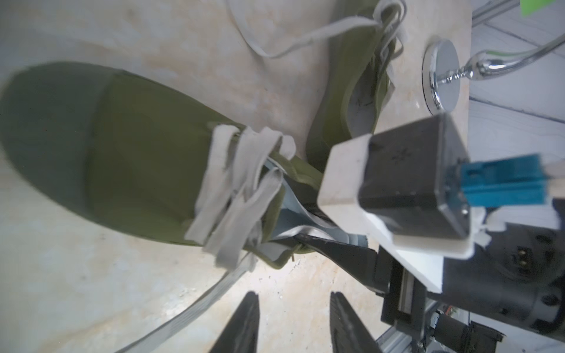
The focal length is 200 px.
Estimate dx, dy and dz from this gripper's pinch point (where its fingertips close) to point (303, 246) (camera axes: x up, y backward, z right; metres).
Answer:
(0.003, -0.070, 0.012)

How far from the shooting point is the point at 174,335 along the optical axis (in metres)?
0.17

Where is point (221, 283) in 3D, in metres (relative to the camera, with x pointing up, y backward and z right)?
(-0.090, -0.196, -0.066)

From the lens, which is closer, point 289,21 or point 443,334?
point 289,21

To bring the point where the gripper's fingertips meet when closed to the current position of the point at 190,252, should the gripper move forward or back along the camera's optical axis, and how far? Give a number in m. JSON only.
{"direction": "forward", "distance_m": 0.084}

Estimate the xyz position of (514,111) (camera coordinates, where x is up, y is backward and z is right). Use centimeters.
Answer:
(20.2, -55.8, 63.8)

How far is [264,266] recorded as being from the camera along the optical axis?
223mm

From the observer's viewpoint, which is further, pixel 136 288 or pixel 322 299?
pixel 322 299

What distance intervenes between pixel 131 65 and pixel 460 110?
0.73 meters

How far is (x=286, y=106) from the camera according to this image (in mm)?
229

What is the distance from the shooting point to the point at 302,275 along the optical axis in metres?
0.26

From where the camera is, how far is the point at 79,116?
0.11 metres

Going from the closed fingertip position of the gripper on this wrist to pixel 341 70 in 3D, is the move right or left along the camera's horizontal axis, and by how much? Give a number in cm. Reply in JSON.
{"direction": "right", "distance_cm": 5.5}

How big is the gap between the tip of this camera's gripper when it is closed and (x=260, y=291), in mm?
143

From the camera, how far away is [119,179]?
4.40 inches

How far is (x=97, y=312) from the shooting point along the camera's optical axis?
145mm

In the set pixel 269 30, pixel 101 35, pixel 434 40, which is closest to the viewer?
pixel 101 35

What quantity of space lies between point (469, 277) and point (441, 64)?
0.48 meters

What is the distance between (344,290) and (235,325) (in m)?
0.27

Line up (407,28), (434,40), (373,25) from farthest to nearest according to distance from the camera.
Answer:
(434,40)
(407,28)
(373,25)

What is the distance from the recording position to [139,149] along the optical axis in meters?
0.11

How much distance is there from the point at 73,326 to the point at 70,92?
5.77 inches

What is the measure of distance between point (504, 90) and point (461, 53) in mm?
170

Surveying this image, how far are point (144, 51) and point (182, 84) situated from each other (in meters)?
0.03

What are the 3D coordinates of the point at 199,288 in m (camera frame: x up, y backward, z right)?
(-0.089, -0.185, -0.083)

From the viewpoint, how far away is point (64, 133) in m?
0.10
